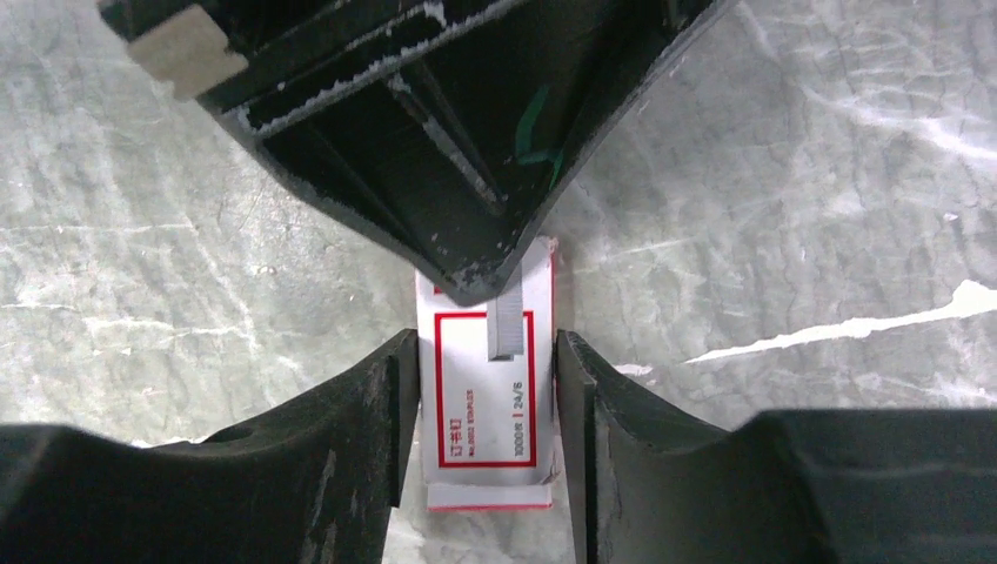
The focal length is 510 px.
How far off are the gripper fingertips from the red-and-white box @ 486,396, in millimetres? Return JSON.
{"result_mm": 17}

